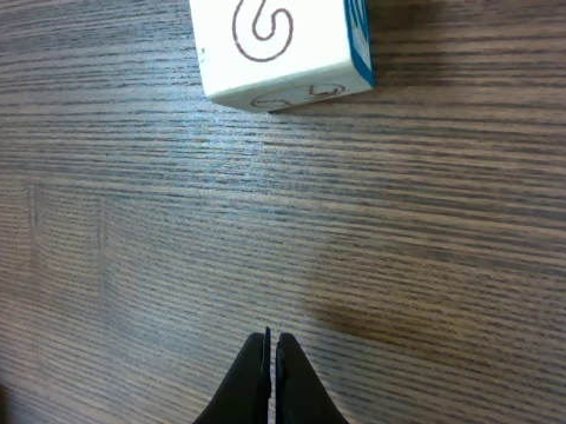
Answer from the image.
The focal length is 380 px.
Of the spot at pixel x=126, y=293 and the spot at pixel x=393, y=323, which sits deeper in the scene?
Answer: The spot at pixel x=126, y=293
Estimate how far from the lens the spot at pixel x=44, y=262 is.
Answer: 14.7 centimeters
Between the spot at pixel x=229, y=224 and the spot at pixel x=92, y=310, which is nearer the lens?
Answer: The spot at pixel x=229, y=224
Estimate depth: the spot at pixel x=466, y=370.
Answer: 9.7 centimeters
